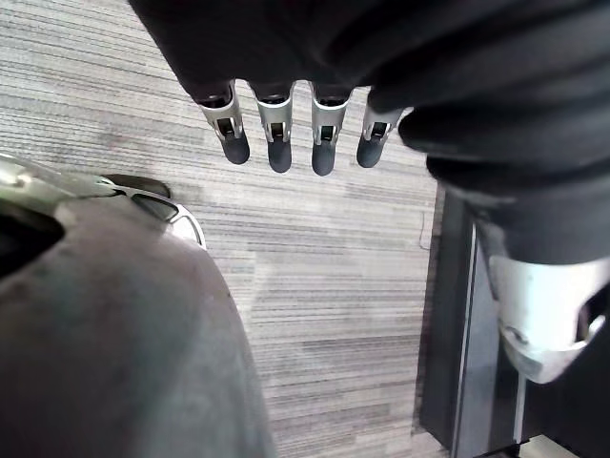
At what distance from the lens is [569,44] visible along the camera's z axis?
0.04 m

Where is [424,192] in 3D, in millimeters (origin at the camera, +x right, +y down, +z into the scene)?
(285, -115, 750)

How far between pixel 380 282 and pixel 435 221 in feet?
0.73

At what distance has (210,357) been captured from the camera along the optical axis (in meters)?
0.14

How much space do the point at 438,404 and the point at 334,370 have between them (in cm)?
27.5

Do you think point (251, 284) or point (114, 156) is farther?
point (251, 284)

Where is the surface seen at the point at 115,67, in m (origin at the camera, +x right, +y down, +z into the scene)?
(-0.338, -0.289, 0.497)

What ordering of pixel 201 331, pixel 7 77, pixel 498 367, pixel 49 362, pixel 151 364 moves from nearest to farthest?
pixel 49 362 < pixel 151 364 < pixel 201 331 < pixel 7 77 < pixel 498 367

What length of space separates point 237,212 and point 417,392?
655 mm

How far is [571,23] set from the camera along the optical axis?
43 millimetres

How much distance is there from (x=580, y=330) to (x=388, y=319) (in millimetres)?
677

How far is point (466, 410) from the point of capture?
0.63m

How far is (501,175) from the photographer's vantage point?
0.07 metres

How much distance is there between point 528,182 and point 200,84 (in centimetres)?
9.2

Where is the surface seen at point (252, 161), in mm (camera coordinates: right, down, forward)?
(-125, -153, 591)

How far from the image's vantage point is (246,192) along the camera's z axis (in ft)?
1.95

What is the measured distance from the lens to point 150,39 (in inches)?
20.21

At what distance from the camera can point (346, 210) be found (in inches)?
26.69

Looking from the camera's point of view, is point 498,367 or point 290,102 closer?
point 290,102

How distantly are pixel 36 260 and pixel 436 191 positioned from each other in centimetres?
78.2

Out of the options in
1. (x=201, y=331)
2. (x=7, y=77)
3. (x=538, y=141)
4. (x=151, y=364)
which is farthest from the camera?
(x=7, y=77)

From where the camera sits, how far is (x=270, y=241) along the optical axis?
2.033 ft

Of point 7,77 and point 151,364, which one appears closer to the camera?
point 151,364
